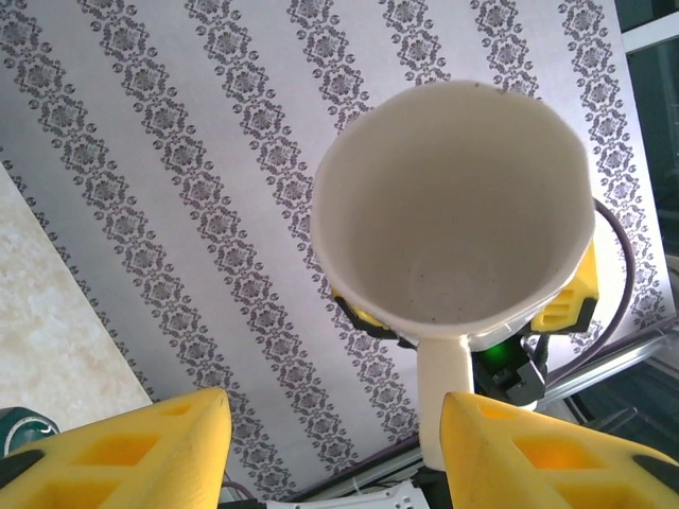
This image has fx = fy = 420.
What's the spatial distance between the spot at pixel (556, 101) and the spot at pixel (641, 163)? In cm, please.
~20.6 cm.
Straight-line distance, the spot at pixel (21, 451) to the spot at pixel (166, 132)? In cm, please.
~64.1 cm.
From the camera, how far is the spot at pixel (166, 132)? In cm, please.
~63.1 cm.
